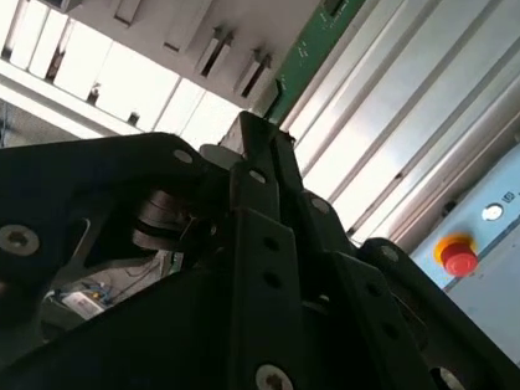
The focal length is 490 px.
Give your best guess for how wide the red stop button near [459, 258] is. Measure in cm. Roughly is fine.
Answer: 3 cm or so.
What's the depth to the red stop button near [459, 258], in cm? Roughly is fine.
Answer: 43 cm from the camera.
